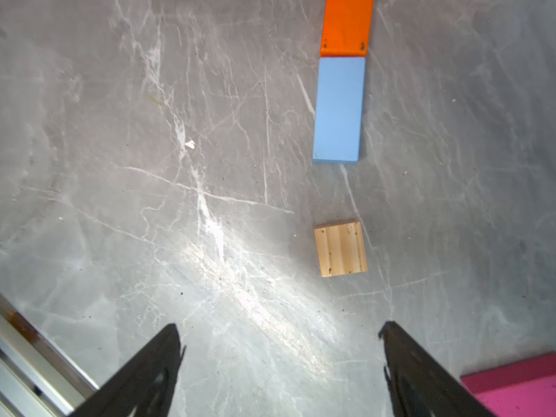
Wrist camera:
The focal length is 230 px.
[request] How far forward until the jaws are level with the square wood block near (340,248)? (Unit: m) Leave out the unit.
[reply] 0.059
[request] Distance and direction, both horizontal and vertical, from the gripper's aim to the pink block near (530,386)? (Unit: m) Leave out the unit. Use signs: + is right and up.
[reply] +0.147, -0.065
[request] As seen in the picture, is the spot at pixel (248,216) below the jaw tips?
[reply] no
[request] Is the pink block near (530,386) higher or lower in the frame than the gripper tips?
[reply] lower
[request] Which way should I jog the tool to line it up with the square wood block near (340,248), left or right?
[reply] right
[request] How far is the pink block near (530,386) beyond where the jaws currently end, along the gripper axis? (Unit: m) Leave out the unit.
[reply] 0.017
